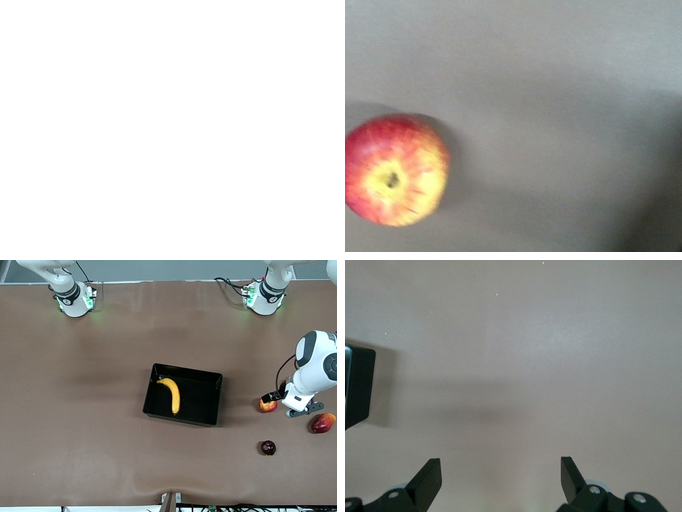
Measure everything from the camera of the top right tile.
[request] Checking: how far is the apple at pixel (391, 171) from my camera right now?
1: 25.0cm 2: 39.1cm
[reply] 1
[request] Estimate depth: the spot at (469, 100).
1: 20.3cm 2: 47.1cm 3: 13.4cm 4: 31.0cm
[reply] 4
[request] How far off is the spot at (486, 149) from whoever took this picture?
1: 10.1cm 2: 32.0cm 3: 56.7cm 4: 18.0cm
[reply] 2
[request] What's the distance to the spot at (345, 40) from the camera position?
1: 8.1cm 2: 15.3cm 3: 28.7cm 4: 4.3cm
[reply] 3
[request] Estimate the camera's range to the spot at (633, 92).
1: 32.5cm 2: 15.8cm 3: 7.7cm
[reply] 1
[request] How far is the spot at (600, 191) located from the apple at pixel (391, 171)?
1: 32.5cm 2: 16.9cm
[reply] 2
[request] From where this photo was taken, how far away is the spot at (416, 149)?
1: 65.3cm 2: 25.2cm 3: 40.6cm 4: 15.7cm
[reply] 2
